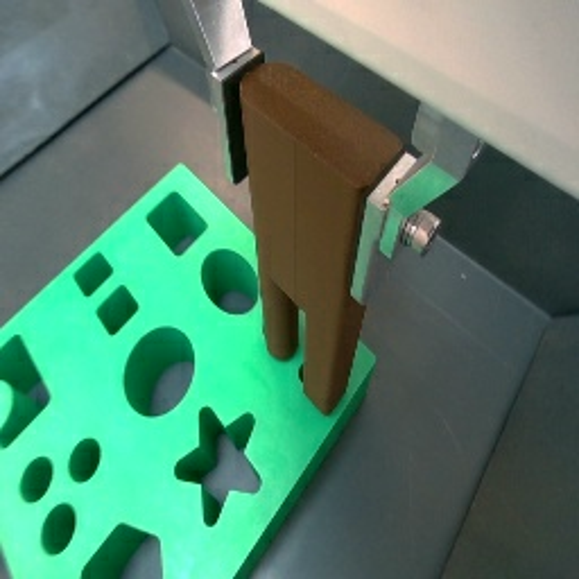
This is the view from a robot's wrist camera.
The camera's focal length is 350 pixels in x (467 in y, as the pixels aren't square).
Q: Tell me by how much the surface at 482,387 is farther from the camera than the surface at 263,111.
A: 16.7 centimeters.
Q: Could you check if the surface at 154,376 is closer to the camera than 50 centimeters? (yes/no)
A: Yes.
Q: For the surface at 419,306 and the surface at 37,516, which is farther from the camera?
A: The surface at 419,306.
